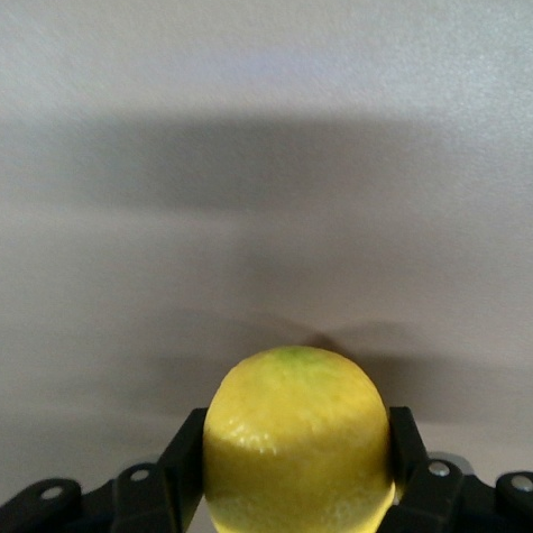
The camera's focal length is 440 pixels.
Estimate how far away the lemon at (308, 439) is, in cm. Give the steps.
Physical size ≈ 5.7 cm
Edges: (203, 439), (388, 439)
Size in the image = 388 − 203 = 185 px
Depth = focal length × physical size / size in the image = 440 × 5.7 / 185 = 13.6 cm
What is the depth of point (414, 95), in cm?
14.0
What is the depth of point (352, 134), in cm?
14.6
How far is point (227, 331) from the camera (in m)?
0.17
